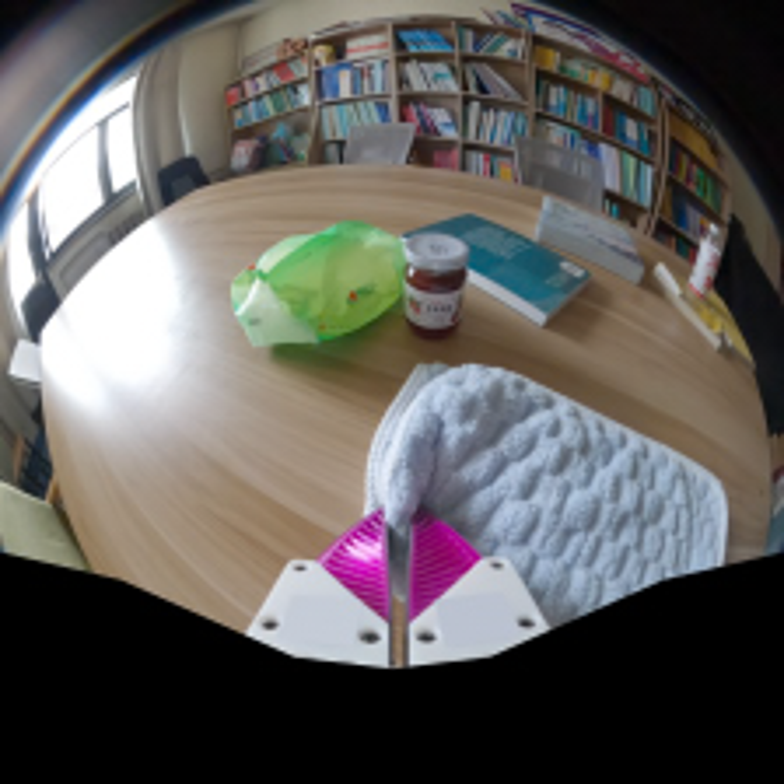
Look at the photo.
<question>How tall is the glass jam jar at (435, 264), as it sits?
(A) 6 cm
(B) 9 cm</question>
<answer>B</answer>
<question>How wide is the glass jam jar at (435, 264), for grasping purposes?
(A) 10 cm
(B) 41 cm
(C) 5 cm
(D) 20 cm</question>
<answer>C</answer>
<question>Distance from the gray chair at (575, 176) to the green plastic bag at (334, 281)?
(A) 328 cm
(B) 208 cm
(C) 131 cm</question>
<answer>C</answer>
